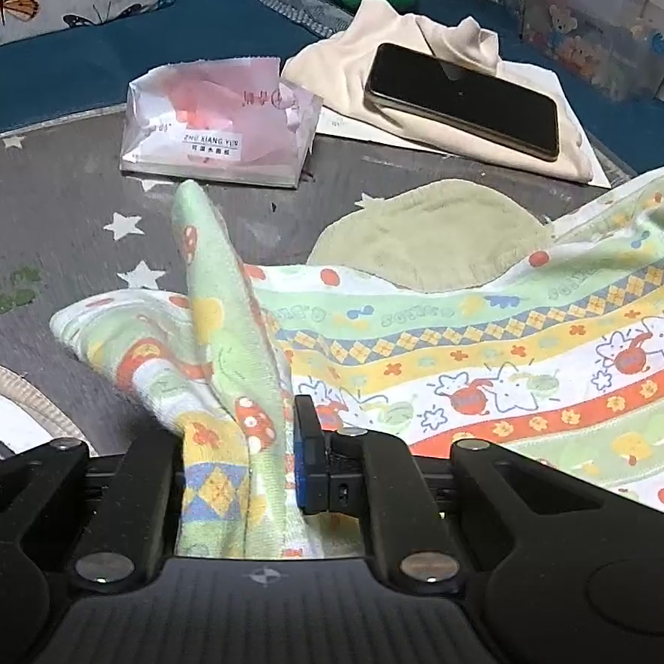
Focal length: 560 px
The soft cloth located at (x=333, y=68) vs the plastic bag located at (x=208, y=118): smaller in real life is the plastic bag.
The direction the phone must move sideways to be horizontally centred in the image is left.
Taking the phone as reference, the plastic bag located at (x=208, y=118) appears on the left side in the photo.
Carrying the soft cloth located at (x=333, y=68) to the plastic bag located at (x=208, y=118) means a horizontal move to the left in the frame.
